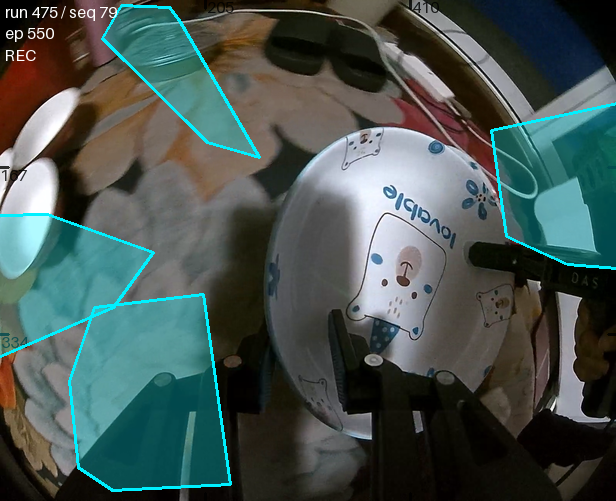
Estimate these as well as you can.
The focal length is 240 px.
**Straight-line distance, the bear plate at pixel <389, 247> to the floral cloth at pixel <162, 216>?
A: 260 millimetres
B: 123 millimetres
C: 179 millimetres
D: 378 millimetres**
C: 179 millimetres

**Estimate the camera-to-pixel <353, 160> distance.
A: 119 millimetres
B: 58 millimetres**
A: 119 millimetres

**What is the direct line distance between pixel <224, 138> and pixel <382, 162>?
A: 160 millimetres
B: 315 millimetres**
A: 160 millimetres

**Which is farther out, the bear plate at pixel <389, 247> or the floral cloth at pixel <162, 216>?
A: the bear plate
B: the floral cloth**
B: the floral cloth

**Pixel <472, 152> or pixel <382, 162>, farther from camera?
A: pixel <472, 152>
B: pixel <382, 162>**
A: pixel <472, 152>

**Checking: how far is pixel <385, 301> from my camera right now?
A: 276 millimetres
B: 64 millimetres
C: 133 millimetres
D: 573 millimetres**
C: 133 millimetres

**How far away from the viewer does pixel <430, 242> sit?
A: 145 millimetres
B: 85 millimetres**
A: 145 millimetres

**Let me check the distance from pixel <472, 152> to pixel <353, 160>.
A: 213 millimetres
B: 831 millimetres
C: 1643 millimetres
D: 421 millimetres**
D: 421 millimetres

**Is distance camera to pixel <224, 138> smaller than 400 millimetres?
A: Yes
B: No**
A: Yes

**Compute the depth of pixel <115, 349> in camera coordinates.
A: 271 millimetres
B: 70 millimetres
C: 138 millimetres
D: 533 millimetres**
C: 138 millimetres

